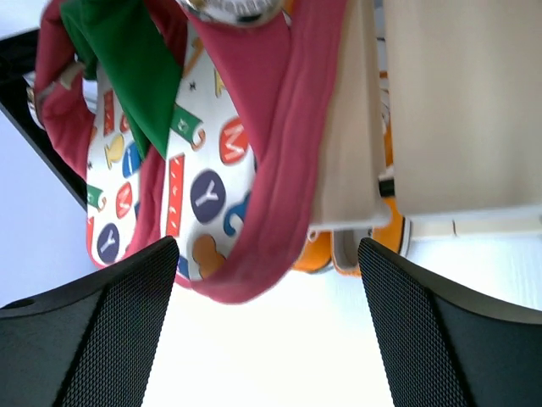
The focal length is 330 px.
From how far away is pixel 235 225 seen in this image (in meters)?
0.146

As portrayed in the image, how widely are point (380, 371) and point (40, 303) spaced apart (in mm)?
366

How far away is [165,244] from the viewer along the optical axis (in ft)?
0.439

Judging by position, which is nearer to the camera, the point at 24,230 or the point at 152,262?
the point at 152,262

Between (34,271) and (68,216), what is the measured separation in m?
0.124

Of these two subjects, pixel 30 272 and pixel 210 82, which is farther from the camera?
pixel 30 272

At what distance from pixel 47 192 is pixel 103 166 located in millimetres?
563

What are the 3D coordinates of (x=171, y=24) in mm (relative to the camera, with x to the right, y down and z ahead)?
(-60, -107, 197)

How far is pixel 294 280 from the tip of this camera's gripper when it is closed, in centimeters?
29.8

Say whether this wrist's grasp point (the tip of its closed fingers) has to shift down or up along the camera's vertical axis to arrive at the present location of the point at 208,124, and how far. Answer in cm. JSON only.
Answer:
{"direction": "up", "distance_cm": 5.7}

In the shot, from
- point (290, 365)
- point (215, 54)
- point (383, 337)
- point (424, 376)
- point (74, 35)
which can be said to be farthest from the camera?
point (290, 365)

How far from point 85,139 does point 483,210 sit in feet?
0.815

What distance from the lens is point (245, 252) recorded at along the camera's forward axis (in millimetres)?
144

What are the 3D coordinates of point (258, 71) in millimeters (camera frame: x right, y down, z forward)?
(-6, -56, 141)

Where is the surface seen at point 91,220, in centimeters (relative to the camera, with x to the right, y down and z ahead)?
(-12.2, 1.1, 22.2)

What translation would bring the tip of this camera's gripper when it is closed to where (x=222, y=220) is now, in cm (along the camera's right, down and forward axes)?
(-2.0, -1.0, 0.1)

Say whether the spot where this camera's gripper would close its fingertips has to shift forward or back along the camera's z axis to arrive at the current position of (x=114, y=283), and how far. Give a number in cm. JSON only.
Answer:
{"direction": "back", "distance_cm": 5.8}

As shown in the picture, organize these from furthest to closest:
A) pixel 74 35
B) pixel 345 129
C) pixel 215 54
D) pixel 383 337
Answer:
pixel 74 35
pixel 345 129
pixel 215 54
pixel 383 337

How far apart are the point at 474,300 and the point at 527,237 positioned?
28.1 cm

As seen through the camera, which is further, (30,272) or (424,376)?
(30,272)

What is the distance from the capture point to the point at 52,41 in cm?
21.6

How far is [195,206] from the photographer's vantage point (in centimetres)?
16.1

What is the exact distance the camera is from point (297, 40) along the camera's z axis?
143 mm

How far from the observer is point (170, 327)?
56.9cm

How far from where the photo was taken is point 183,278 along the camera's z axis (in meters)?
0.159

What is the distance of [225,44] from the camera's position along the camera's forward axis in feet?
0.458

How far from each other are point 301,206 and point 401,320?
66 millimetres
